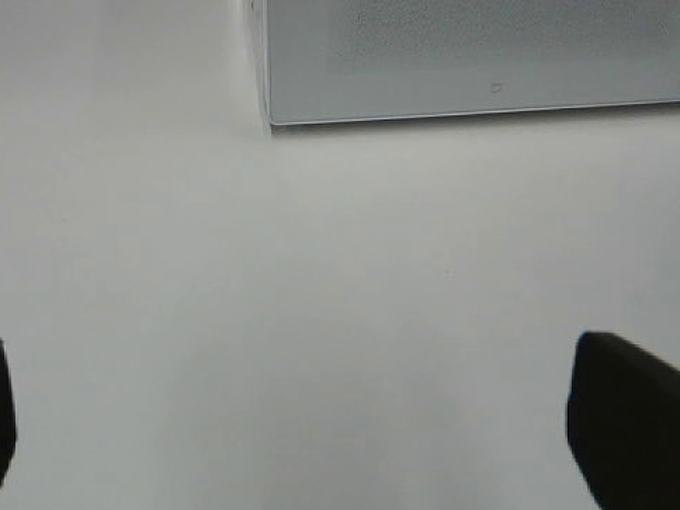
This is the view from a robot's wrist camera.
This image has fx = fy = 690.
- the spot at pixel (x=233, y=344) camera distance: 40.1 centimeters
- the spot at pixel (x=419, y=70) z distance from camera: 46.6 centimeters
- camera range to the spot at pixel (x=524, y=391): 39.0 centimeters
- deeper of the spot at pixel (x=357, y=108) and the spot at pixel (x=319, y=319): the spot at pixel (x=357, y=108)
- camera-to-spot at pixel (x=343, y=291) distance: 42.6 centimeters
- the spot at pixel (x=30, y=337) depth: 39.9 centimeters
